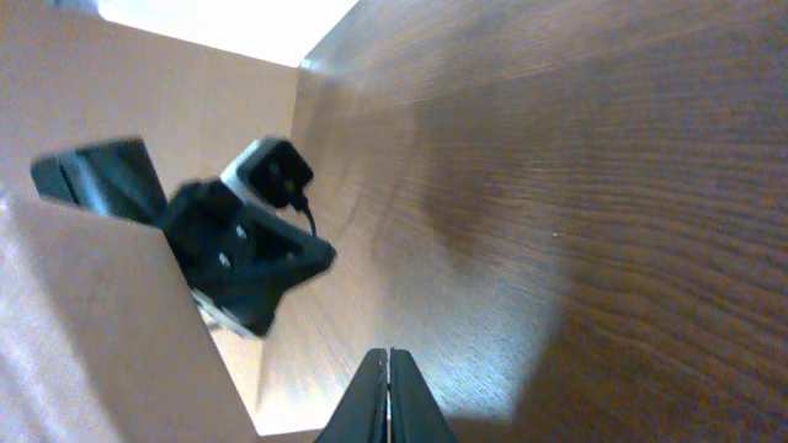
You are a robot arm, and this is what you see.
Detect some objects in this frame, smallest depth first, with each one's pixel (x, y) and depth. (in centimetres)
black plastic part: [244, 259], 23.9 cm
black plastic part: [277, 174], 30.1 cm

